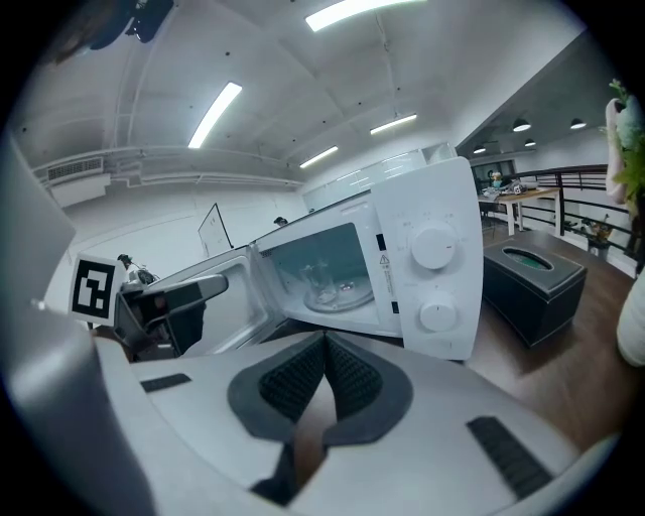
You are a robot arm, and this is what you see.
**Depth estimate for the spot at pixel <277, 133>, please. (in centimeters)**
323.6 cm

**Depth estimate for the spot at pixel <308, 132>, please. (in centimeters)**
360.8 cm

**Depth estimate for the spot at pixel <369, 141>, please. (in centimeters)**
386.8 cm

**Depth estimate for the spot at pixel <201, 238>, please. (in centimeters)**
247.7 cm

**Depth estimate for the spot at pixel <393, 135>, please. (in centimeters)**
353.6 cm

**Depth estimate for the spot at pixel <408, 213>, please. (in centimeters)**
13.3 cm

